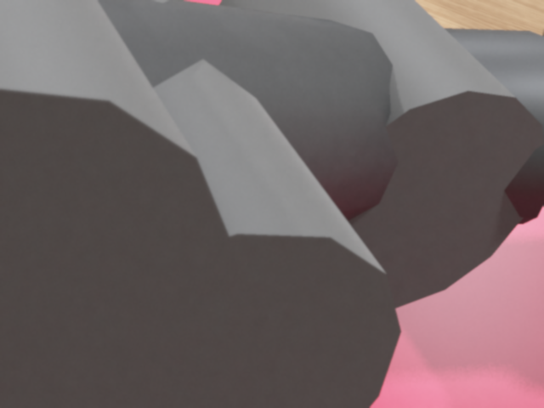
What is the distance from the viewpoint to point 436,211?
1.349 ft

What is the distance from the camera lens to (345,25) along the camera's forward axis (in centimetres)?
40.7

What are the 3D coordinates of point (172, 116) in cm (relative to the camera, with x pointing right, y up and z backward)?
(-2.3, 2.0, -24.8)

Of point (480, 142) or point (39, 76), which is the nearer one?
point (39, 76)

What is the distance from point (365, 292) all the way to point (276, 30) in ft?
0.374

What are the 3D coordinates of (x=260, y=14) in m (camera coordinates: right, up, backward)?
(-0.004, 0.060, -0.348)

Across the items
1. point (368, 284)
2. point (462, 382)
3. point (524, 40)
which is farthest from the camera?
point (462, 382)

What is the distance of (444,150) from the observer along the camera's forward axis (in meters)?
0.392

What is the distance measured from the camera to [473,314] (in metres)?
0.532

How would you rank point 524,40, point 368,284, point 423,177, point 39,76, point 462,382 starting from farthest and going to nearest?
point 462,382 > point 524,40 > point 423,177 > point 368,284 > point 39,76

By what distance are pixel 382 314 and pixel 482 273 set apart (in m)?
0.307

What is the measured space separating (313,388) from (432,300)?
0.285 m

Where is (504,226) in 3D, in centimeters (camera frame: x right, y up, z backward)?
(9.2, -0.9, -43.6)

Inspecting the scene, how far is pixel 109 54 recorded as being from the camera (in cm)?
21.0

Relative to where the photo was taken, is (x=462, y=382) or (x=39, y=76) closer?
(x=39, y=76)

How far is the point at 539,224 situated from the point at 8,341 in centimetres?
41.4

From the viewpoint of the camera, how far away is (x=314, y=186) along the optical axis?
0.262 meters

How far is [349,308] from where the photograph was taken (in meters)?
0.249

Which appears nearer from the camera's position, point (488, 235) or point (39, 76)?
point (39, 76)

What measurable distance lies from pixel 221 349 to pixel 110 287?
0.120ft

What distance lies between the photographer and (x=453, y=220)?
0.419 metres

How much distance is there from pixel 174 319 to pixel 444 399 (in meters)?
0.293

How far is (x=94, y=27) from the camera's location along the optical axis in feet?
0.716
